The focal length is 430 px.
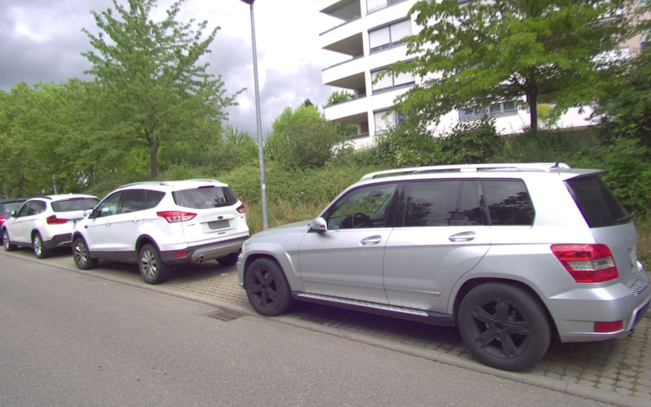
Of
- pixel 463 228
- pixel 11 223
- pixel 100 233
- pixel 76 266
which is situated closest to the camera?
pixel 463 228

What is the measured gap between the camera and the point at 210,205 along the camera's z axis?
719 centimetres

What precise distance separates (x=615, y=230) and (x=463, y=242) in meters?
1.07

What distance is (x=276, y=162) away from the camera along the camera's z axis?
13933 mm

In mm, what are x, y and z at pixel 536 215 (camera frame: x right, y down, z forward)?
(1638, 86, 3404)

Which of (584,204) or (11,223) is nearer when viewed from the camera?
(584,204)

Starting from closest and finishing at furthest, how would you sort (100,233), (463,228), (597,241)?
(597,241)
(463,228)
(100,233)

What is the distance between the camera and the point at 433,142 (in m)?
10.2

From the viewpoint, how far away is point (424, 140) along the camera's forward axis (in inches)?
413

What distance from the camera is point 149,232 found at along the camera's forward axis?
7.08 metres

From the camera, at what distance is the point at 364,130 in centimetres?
3491

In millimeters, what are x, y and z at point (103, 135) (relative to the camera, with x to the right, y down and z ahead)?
(-8314, -2489, 16057)

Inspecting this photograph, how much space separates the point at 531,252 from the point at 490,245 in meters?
0.31

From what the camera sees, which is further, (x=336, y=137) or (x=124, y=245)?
(x=336, y=137)

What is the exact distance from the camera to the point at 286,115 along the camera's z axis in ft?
203

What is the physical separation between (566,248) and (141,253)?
21.1 feet

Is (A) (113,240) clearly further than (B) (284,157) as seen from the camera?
No

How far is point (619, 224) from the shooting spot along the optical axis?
3.26m

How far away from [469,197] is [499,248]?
1.64 ft

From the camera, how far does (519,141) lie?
8.73 metres

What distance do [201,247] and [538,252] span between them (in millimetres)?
5180

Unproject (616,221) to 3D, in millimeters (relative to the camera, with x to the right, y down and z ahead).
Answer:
(2181, 126, 3287)

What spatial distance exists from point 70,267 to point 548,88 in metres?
12.0
